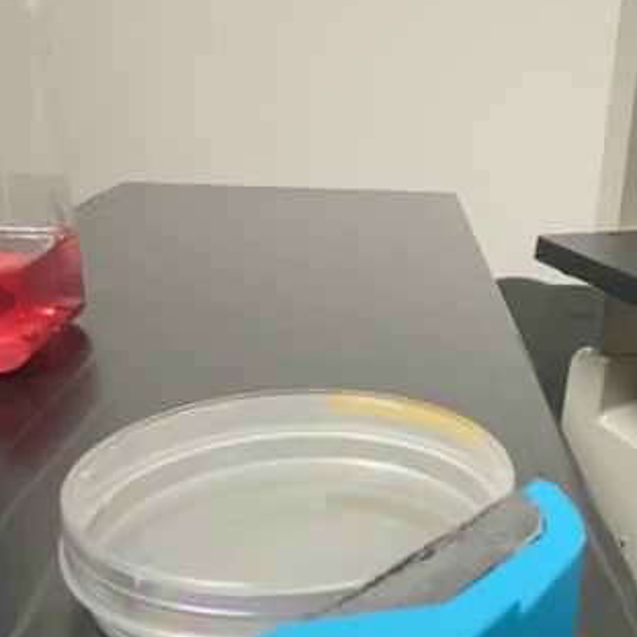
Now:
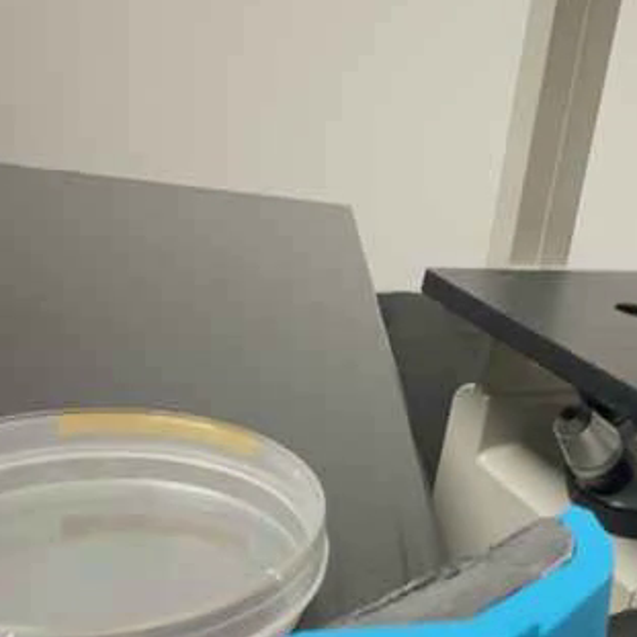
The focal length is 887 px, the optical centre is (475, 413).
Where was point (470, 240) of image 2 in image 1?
[574, 219]
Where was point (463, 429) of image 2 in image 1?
[582, 391]
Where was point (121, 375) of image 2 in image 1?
[268, 350]
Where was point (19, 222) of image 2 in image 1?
[161, 229]
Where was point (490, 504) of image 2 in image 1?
[618, 464]
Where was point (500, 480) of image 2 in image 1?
[624, 439]
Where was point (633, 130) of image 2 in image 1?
out of view
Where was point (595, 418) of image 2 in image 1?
out of view
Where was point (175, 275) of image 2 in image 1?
[303, 264]
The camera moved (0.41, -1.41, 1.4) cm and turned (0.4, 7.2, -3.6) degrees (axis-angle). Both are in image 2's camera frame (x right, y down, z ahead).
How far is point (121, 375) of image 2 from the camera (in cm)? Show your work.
Same point in image 1: (268, 350)
Lens distortion: small
With the camera's turn undone = (268, 350) rotated by (-0.4, -7.2, 3.6) degrees = (151, 337)
Parallax in y = 337 - 375 = -38 px
Pixels from centre = 337 - 413 = -76 px
Depth = (focal length * move down - pixels from centre * move ahead) / parallax = (887 * (-1.41) - (-76) * 1.4) / (-38) = (-1250.67 - (-106.4)) / (-38) = -1144.27 / (-38) = 30.1 cm
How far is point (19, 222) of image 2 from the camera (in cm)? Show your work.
Same point in image 1: (161, 229)
Lens distortion: too large to triangulate
Depth by eye: about 47.8 cm
